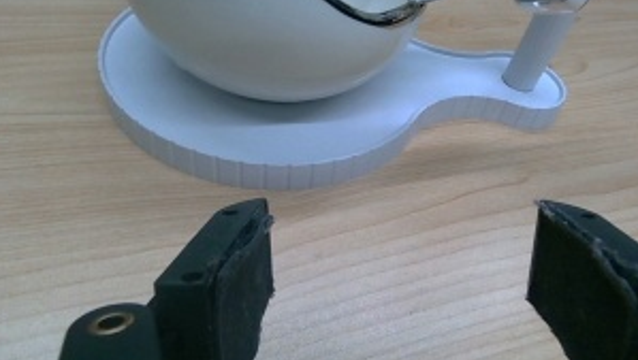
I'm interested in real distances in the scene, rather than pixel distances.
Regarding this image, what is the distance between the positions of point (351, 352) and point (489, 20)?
0.289 metres

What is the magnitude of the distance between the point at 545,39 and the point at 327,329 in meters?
0.195

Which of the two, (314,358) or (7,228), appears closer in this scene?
(314,358)

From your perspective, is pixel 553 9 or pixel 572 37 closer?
pixel 553 9

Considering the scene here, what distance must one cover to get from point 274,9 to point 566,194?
170mm

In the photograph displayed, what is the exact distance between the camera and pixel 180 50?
0.190 m

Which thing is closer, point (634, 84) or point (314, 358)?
point (314, 358)

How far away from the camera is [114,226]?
0.187 metres

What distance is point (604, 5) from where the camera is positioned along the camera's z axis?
40.4cm

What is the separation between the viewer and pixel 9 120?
0.220 meters

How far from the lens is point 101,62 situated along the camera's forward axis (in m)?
0.230

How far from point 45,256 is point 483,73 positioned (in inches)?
9.41

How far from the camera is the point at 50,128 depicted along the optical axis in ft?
0.718

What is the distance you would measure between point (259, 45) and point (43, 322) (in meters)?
0.120

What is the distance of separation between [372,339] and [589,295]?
101 millimetres

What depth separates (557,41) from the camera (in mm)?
247

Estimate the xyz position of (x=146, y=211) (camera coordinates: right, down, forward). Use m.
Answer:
(-0.070, 0.013, 0.194)

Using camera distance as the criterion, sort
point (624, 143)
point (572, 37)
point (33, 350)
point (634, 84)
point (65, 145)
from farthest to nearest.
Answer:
point (572, 37)
point (634, 84)
point (624, 143)
point (65, 145)
point (33, 350)

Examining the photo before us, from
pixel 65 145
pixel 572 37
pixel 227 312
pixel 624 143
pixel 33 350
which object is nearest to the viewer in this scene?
pixel 227 312

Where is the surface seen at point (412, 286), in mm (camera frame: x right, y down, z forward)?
(38, 43, 183)

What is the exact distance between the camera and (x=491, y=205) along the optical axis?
0.218m

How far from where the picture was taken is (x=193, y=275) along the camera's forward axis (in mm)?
72

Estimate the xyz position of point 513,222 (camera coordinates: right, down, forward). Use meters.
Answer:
(0.092, 0.020, 0.212)
